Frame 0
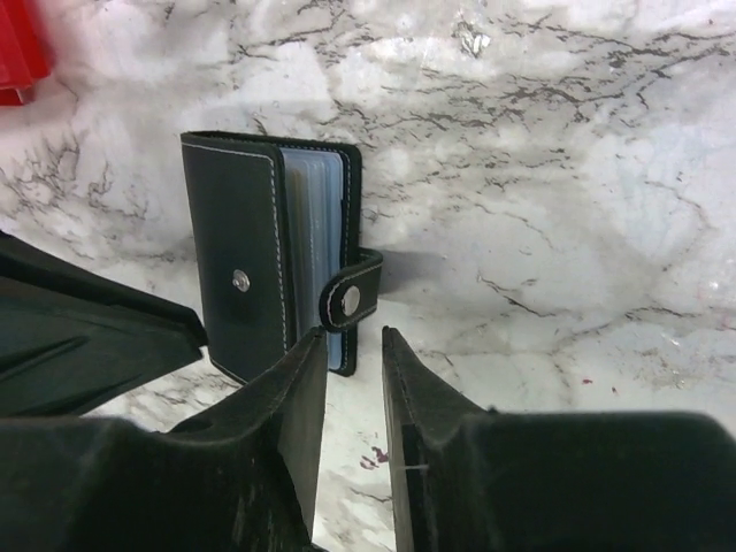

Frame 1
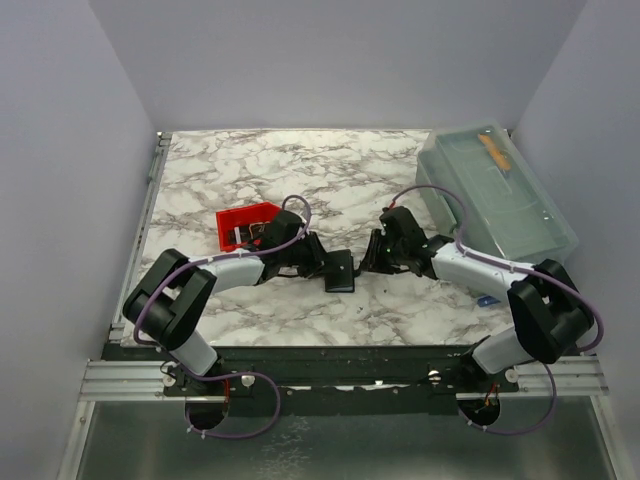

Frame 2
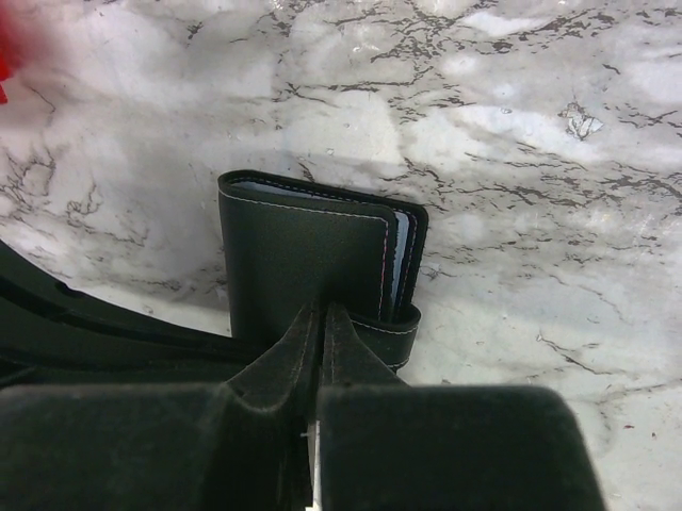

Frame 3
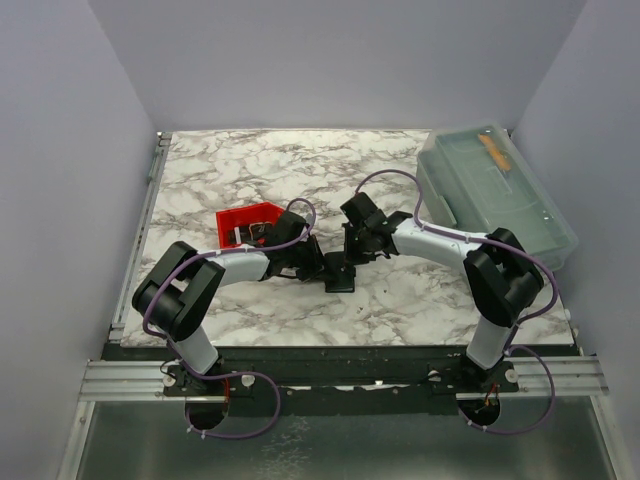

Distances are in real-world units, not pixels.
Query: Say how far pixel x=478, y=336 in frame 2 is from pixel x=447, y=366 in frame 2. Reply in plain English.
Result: A string stretched from pixel x=478, y=336 in frame 2 to pixel x=447, y=366 in frame 2 would measure 2.2 centimetres.
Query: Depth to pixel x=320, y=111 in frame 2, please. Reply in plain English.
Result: The distance between the camera and pixel x=320, y=111 in frame 2 comes out to 14.5 centimetres.
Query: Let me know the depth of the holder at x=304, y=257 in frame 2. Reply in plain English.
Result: From the lens, the holder at x=304, y=257 in frame 2 is about 14.8 centimetres away.
